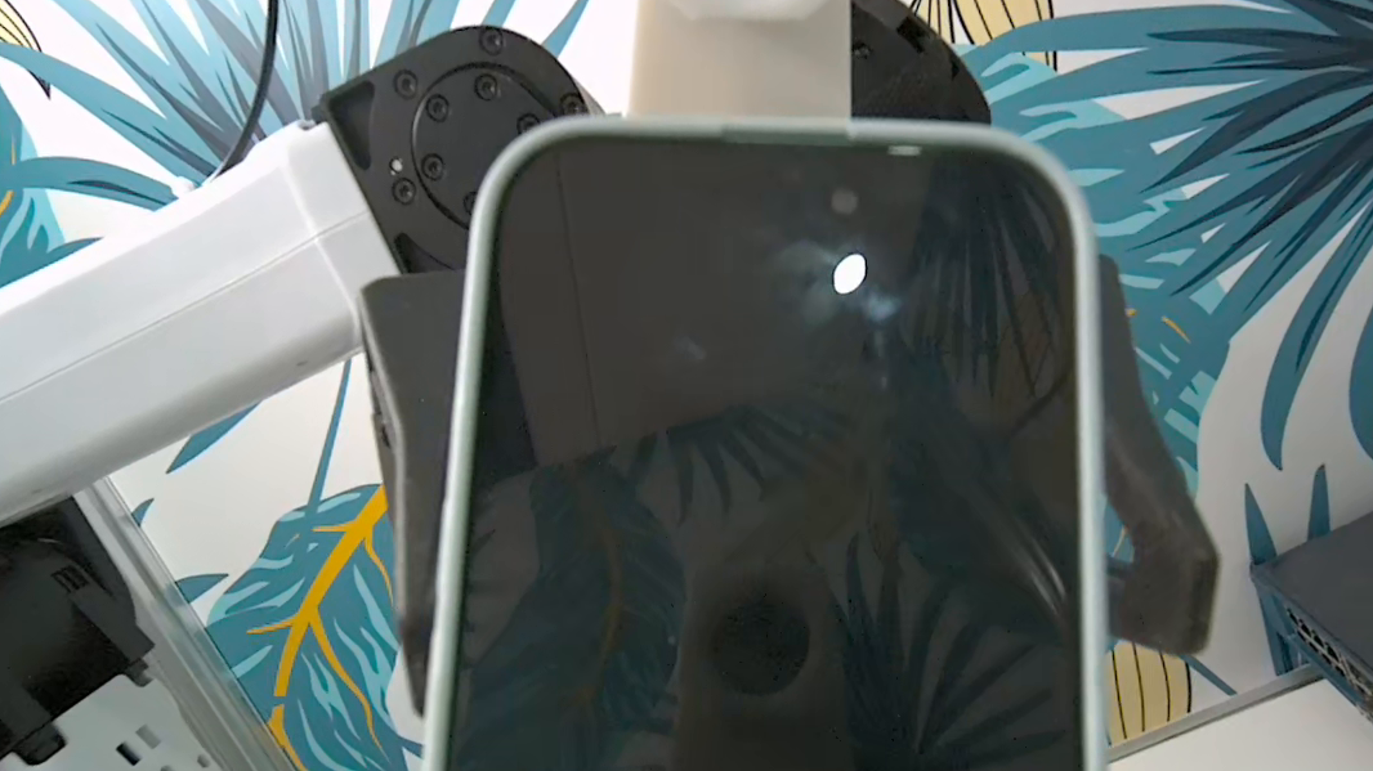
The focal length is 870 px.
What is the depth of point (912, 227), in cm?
10.7
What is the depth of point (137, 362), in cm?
24.5
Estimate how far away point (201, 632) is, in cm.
65.8
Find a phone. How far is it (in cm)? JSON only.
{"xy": [888, 507], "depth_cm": 10.1}
